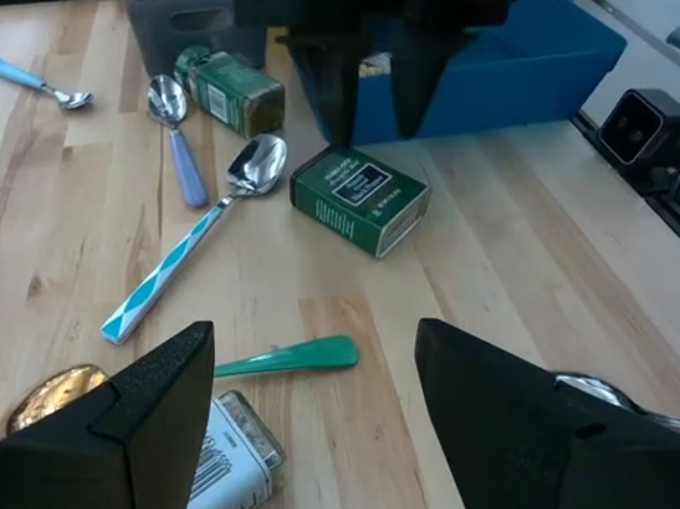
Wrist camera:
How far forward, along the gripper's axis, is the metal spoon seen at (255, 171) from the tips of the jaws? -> 268 millimetres
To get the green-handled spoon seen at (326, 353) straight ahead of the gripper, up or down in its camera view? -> down
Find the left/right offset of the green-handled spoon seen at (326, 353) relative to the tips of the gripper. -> right by 19 millimetres
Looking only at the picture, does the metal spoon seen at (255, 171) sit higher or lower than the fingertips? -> higher
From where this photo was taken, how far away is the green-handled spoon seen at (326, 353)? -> 272 millimetres
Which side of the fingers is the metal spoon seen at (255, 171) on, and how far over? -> left by 25 millimetres
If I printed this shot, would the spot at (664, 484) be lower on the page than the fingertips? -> yes
